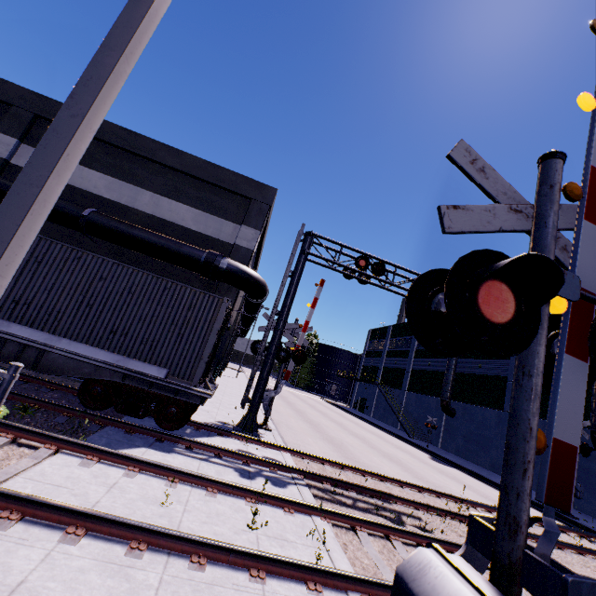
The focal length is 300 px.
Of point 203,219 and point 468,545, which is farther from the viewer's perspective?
point 203,219

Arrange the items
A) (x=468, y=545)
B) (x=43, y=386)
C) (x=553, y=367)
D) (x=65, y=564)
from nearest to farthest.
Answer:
(x=468, y=545) < (x=553, y=367) < (x=65, y=564) < (x=43, y=386)

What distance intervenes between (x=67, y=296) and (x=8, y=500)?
5692 millimetres

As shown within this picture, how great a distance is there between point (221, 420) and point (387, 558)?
8159 millimetres

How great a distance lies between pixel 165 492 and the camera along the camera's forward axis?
4.96 meters

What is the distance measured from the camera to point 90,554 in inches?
136

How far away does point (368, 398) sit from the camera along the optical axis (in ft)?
161

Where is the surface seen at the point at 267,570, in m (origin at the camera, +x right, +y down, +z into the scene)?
(-0.41, 3.71, 4.06)

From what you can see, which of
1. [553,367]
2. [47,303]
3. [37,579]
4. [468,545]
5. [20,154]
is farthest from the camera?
[20,154]

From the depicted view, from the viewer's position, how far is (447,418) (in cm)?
3094

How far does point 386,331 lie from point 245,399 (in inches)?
1692

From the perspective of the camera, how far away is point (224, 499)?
5.73m

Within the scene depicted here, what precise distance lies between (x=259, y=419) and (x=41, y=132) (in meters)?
16.6

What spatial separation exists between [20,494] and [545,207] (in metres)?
6.60

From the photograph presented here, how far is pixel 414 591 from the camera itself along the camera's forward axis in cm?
186

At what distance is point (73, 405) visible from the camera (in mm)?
8414

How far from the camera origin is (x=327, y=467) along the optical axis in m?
10.4

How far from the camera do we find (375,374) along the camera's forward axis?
162ft

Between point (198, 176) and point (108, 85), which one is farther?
point (198, 176)

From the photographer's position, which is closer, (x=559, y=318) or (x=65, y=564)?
(x=559, y=318)

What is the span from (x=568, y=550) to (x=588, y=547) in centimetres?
232

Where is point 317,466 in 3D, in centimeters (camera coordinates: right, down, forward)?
(66, 578, 1024)

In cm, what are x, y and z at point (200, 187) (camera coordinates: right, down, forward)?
(-468, -531, 1434)
